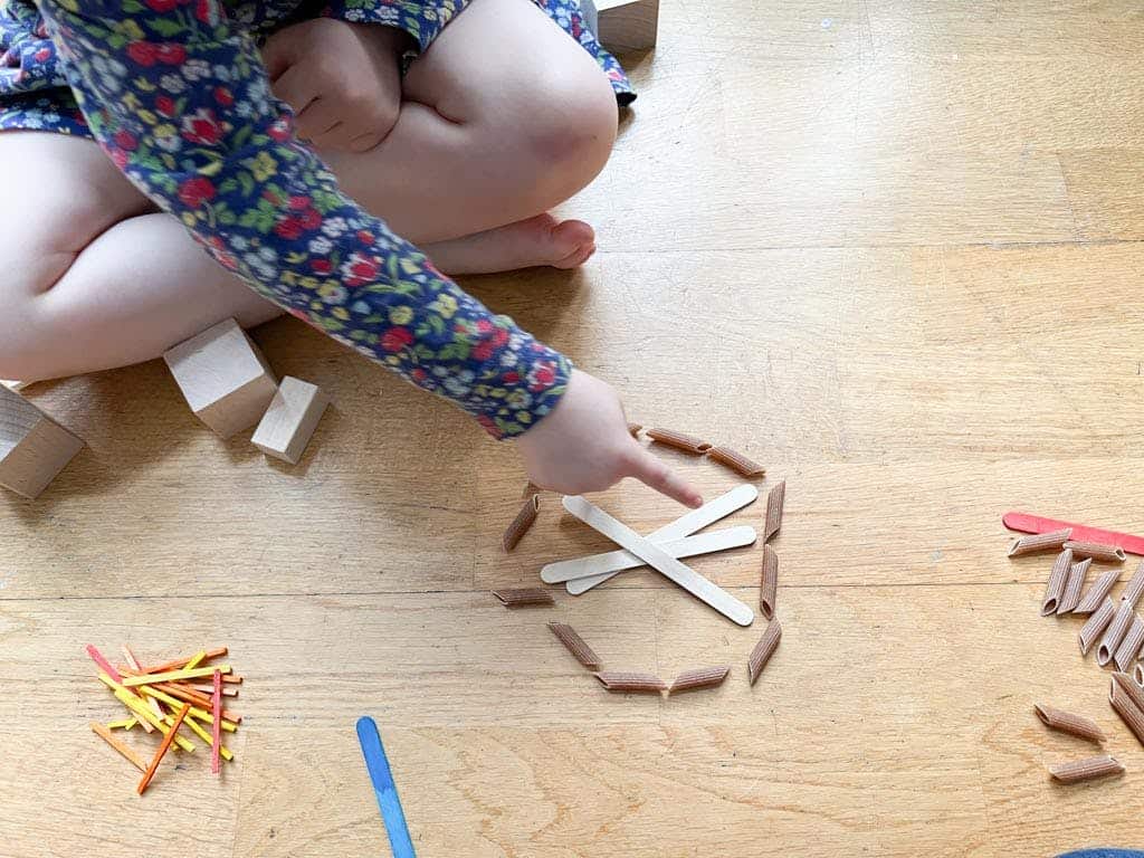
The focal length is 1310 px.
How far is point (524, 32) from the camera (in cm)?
68.1
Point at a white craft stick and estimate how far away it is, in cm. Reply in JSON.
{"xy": [634, 562], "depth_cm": 67.7}
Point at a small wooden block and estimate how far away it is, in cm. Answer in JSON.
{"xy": [223, 378], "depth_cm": 69.5}
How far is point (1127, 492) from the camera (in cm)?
68.3
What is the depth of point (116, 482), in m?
0.709
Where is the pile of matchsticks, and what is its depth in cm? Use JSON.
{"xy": [170, 705], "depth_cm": 65.1}
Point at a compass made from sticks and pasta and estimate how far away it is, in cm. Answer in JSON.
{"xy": [663, 562], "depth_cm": 67.3}
